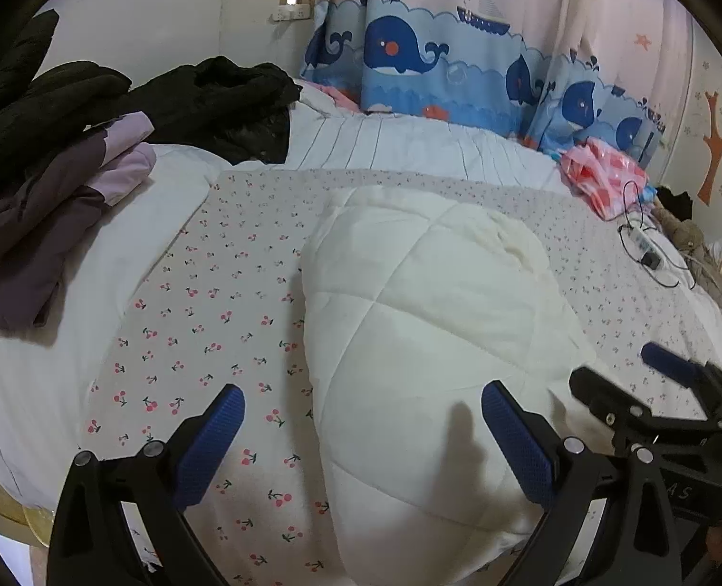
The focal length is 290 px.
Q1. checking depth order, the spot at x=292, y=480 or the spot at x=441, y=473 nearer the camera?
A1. the spot at x=441, y=473

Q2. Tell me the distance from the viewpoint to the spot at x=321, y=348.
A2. approximately 17.3 cm

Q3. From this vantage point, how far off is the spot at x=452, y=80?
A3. approximately 81.1 cm

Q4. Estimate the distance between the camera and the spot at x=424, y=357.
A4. approximately 14.6 cm

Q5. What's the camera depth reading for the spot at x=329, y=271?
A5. approximately 21.3 cm

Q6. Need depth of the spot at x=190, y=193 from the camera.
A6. approximately 41.5 cm

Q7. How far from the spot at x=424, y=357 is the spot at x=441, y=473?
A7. approximately 6.0 cm

